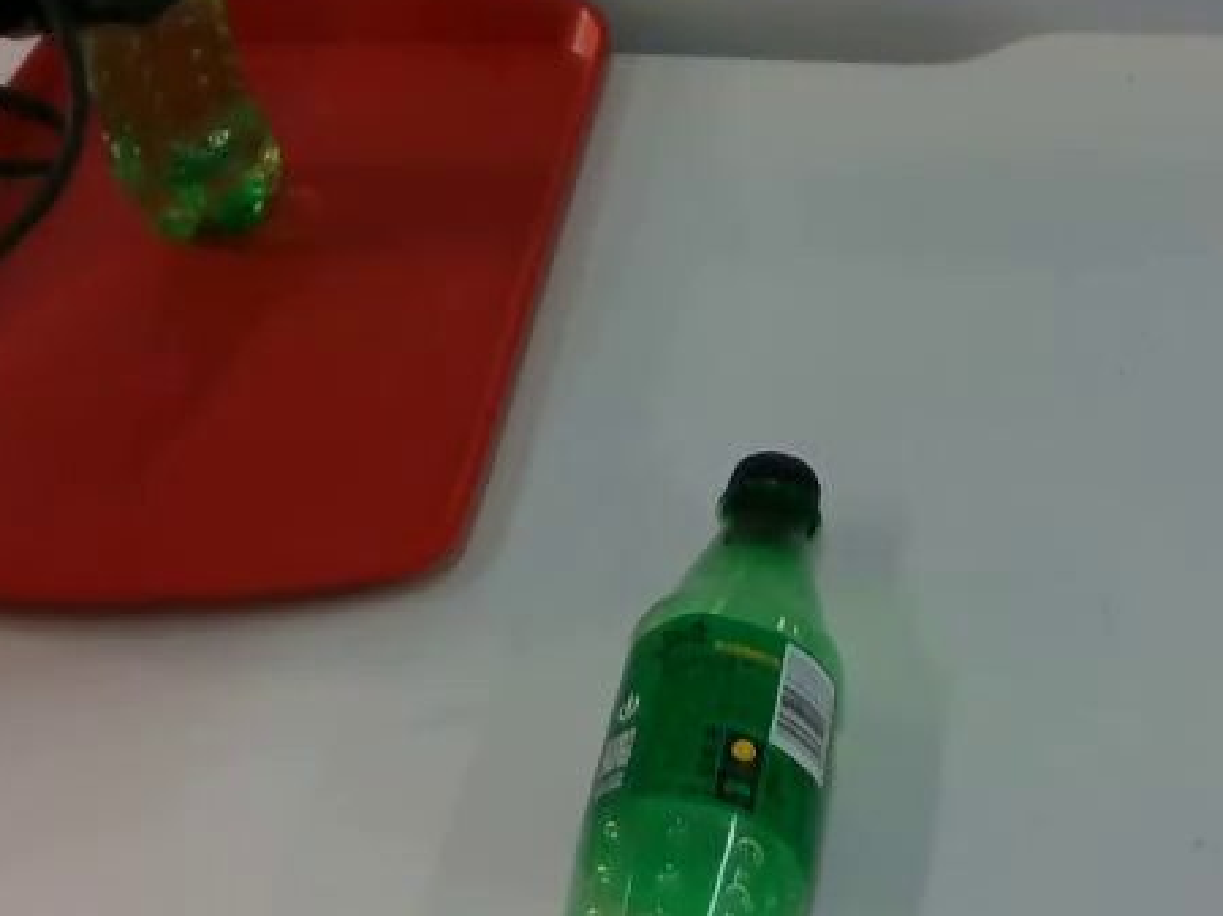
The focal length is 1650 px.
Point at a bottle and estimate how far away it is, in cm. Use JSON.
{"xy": [705, 803], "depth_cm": 40.1}
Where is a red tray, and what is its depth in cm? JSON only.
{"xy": [259, 417], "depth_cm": 58.8}
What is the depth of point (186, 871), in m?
0.470
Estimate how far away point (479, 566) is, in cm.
54.1
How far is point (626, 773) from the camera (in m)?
0.411
